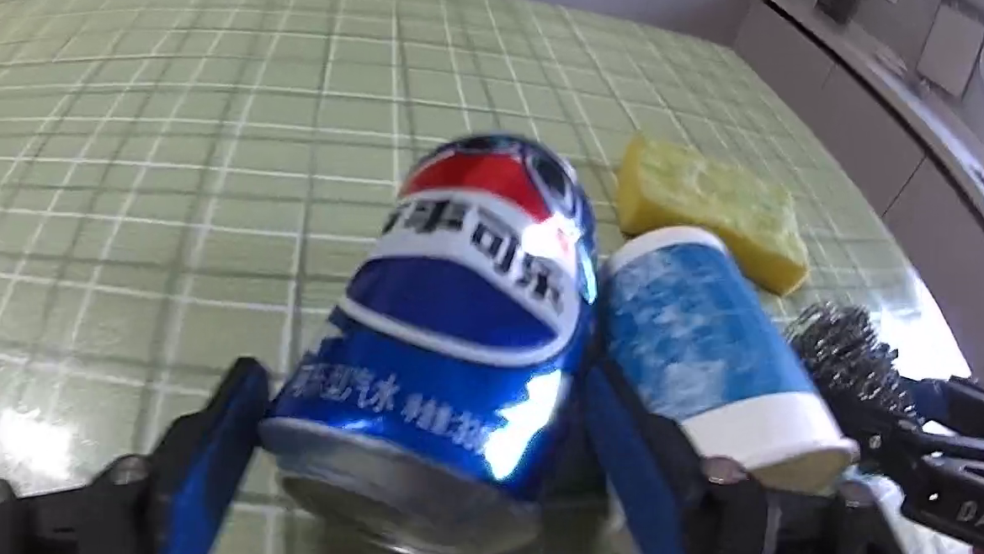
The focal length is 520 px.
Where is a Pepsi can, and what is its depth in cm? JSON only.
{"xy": [415, 428], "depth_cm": 8.0}
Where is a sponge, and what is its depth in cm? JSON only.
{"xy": [667, 184], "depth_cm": 20.8}
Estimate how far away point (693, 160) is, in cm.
22.5
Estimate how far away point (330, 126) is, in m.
0.23
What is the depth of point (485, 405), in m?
0.09
